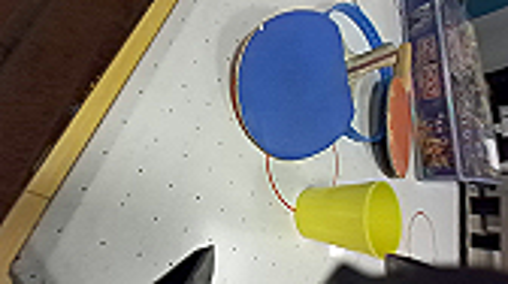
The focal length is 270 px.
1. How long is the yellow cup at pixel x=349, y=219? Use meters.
0.107 m end to end.
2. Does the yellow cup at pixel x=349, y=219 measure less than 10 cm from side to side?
yes
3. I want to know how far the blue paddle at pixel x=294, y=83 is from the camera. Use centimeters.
I'd estimate 29.0 cm.
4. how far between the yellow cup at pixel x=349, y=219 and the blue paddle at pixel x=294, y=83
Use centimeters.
Looks like 14.5 cm.
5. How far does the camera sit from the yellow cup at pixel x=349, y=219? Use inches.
Looks like 9.7 in.
